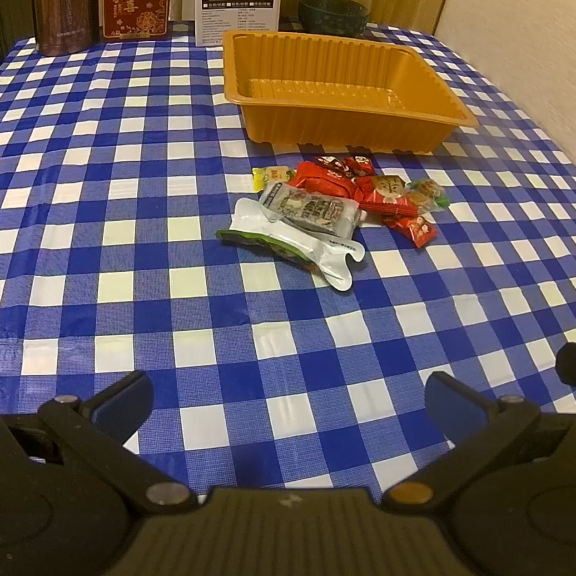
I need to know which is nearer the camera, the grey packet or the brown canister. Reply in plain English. I'd say the grey packet.
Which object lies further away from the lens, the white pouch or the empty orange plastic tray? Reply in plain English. The more distant is the empty orange plastic tray.
